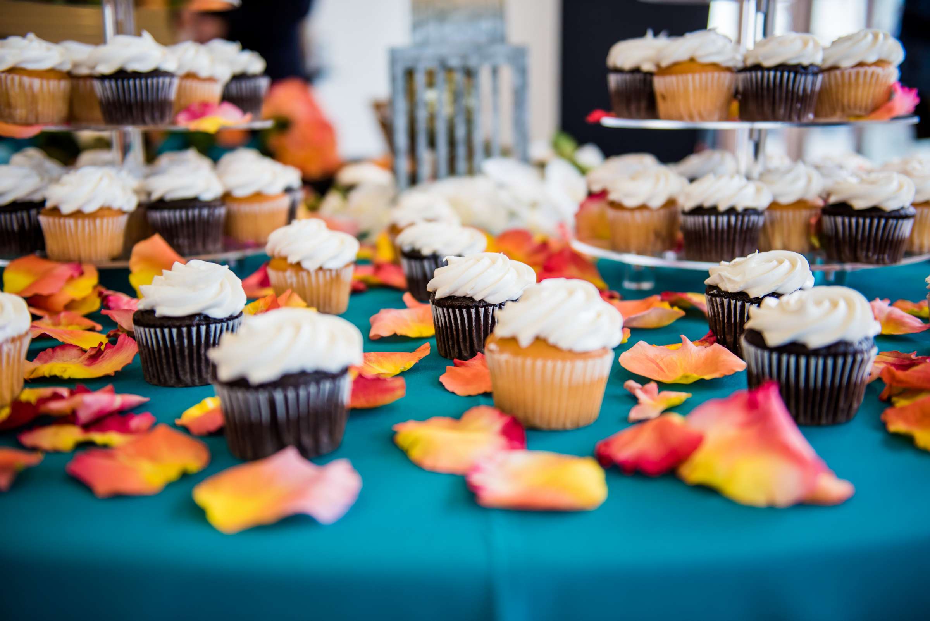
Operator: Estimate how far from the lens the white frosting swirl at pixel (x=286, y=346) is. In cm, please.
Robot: 52.9
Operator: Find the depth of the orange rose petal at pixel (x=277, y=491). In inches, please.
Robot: 19.4
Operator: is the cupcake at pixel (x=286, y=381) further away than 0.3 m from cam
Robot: yep
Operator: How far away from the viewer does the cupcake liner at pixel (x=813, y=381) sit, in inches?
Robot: 22.3
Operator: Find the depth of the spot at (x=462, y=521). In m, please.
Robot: 0.491
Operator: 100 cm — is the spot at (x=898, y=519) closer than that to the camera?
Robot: yep
